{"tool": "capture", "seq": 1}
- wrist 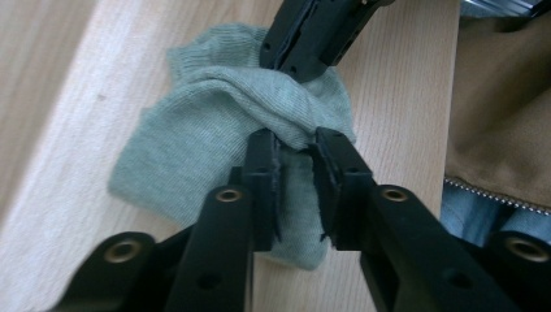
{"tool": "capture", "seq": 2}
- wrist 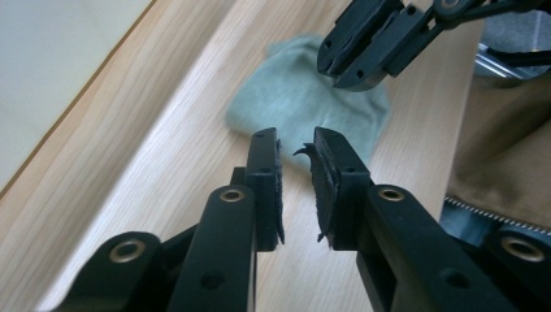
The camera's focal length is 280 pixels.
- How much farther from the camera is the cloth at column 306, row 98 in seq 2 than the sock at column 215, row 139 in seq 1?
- 75 mm
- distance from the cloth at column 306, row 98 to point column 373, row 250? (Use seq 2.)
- 106 mm
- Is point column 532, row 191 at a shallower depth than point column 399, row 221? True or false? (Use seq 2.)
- False
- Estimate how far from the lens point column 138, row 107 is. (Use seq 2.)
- 159 mm
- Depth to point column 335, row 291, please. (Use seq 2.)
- 149 mm
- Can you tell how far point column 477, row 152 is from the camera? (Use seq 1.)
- 177 mm
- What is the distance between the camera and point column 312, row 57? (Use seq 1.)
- 93 mm
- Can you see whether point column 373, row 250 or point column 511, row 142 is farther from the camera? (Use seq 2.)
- Point column 511, row 142
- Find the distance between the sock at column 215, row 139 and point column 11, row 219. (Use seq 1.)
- 84 mm
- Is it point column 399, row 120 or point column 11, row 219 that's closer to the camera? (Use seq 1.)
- Point column 11, row 219
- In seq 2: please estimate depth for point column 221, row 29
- 183 mm
